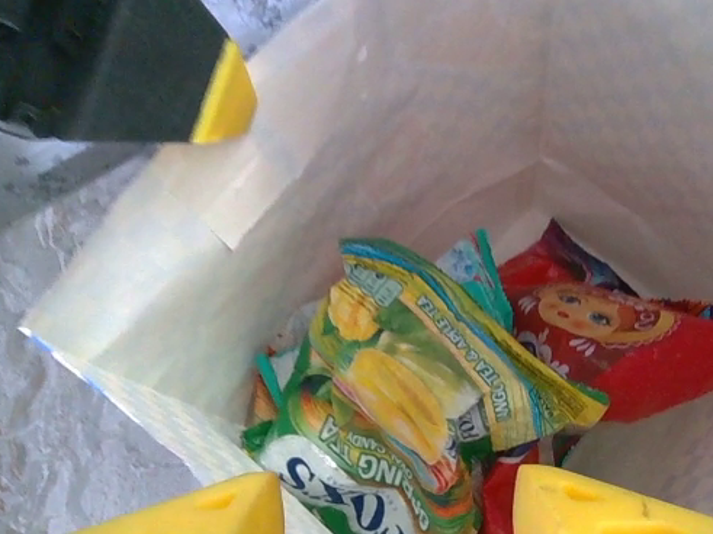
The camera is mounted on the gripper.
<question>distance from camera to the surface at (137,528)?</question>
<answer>Roughly 2.8 inches.</answer>
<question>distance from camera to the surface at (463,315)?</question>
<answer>Roughly 9.1 inches.</answer>
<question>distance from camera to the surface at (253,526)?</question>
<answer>Roughly 3.0 inches.</answer>
